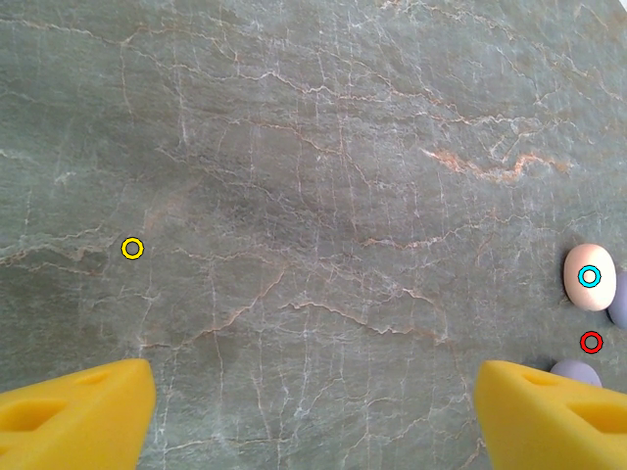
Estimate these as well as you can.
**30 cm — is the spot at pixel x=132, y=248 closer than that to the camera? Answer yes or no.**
Yes

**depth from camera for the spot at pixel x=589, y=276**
27.0 cm

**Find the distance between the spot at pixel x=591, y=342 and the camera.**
30.0 cm

